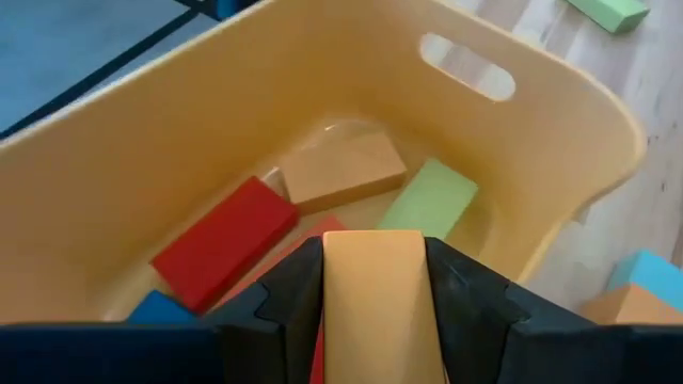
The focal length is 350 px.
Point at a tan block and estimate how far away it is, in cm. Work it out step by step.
Position in the image: (339, 172)
Endpoints: (287, 187), (399, 155)
Apparent size = sqrt((399 - 287)^2 + (187 - 155)^2) = 116 px
Actual size ≈ 5.9 cm
Distance from the camera = focal length * actual size / apparent size = 350 * 5.9 / 116 = 17.8 cm
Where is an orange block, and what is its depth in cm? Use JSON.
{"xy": [626, 305], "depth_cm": 13.0}
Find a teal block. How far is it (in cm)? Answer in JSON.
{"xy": [646, 271], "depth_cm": 15.1}
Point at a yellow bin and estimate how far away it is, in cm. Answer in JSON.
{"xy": [310, 73], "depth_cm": 17.1}
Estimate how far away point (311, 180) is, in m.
0.167
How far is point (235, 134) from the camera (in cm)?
15.8
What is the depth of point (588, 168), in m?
0.121
